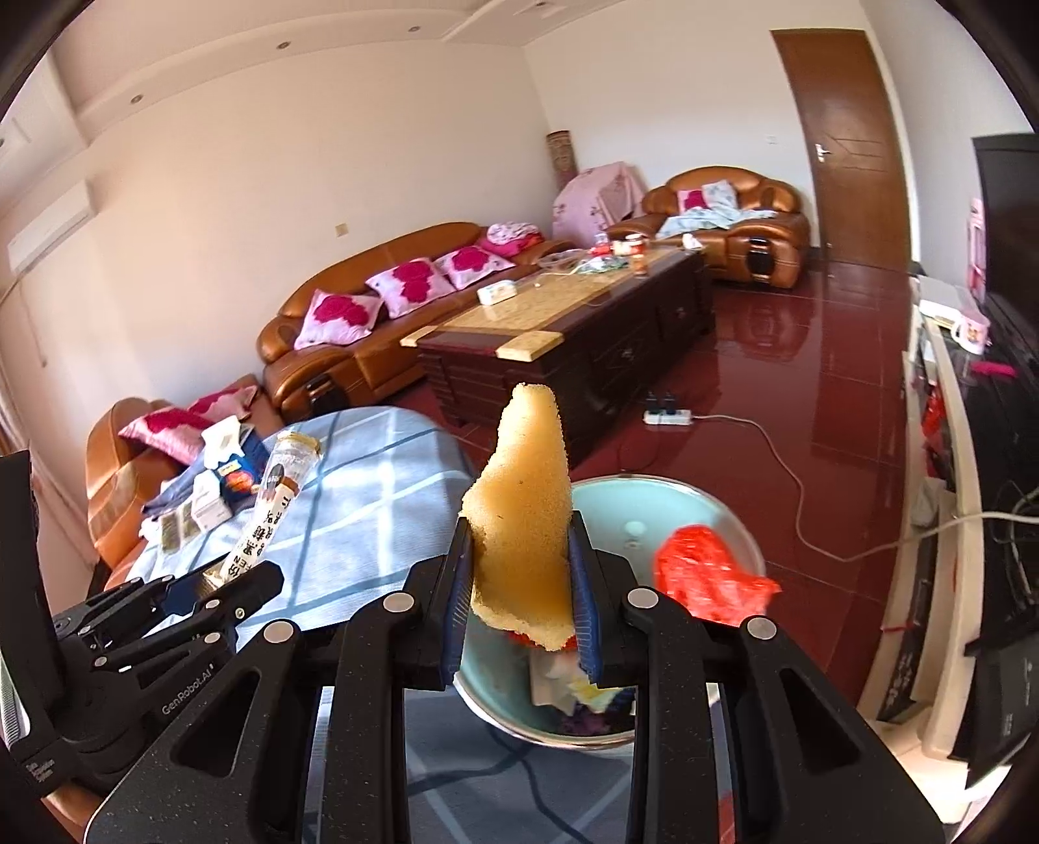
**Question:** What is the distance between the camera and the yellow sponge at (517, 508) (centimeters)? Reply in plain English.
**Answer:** The camera sees the yellow sponge at (517, 508) at a depth of 12 cm.

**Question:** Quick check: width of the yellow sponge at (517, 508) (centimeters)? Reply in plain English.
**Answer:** The real-world width of the yellow sponge at (517, 508) is close to 3 cm.

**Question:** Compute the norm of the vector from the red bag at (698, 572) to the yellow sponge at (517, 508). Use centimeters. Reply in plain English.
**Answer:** Between the red bag at (698, 572) and the yellow sponge at (517, 508), the distance is 17 cm.

